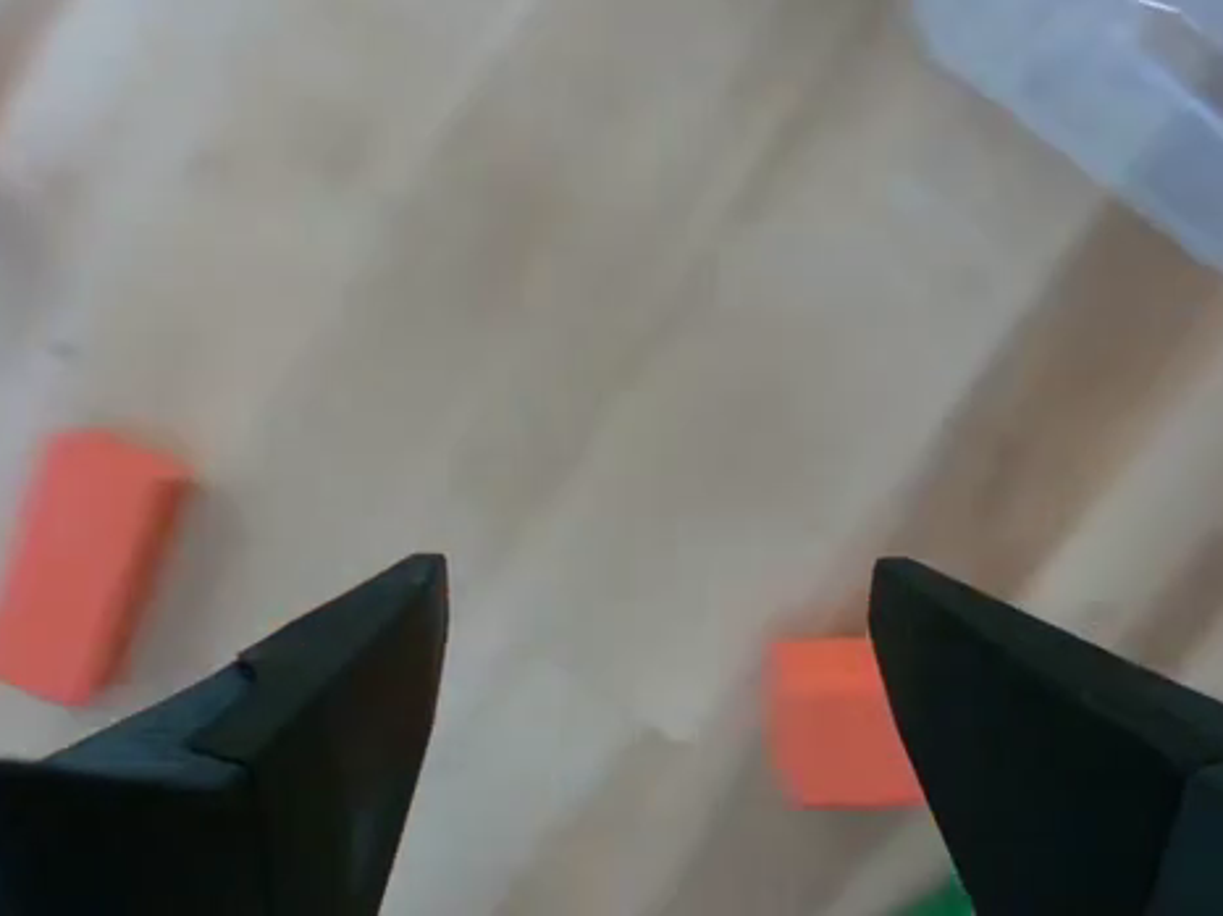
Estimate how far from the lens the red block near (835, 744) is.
Approx. 7.4 in
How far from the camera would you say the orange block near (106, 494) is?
Approx. 7.7 in
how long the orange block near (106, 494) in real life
Approx. 2.5 in
